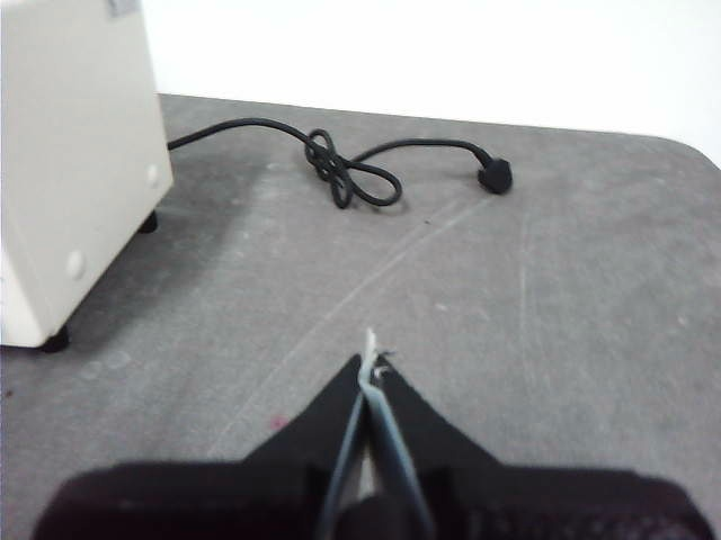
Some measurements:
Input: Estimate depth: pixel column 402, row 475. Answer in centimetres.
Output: approximately 8.1 cm
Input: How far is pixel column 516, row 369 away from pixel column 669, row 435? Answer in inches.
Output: approximately 3.7 in
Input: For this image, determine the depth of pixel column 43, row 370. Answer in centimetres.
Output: approximately 31.3 cm
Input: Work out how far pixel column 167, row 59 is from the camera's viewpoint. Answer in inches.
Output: approximately 27.8 in
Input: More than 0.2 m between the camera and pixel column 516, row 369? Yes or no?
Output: yes
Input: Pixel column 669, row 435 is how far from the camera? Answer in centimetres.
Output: approximately 30.7 cm
